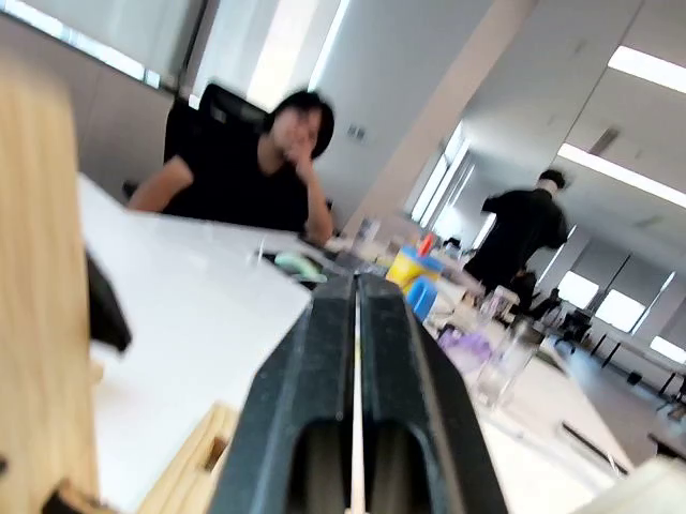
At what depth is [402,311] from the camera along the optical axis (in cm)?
7.1

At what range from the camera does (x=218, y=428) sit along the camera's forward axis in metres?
0.23

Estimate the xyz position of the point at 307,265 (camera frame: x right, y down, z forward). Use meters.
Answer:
(-0.086, -0.017, 0.701)

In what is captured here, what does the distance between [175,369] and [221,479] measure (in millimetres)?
274

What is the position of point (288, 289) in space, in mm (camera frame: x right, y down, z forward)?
(-95, 27, 530)

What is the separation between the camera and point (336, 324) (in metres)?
0.07

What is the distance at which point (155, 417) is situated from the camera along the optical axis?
9.37 inches

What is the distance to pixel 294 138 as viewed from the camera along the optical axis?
0.91 m

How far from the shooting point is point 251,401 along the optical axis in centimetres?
6.0

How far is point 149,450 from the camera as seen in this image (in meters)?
0.21

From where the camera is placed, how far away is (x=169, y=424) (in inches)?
9.35

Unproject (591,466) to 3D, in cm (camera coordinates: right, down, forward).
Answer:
(33.8, 26.8, 44.7)

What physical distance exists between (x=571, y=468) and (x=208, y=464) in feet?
1.50

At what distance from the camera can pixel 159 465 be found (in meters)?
0.21
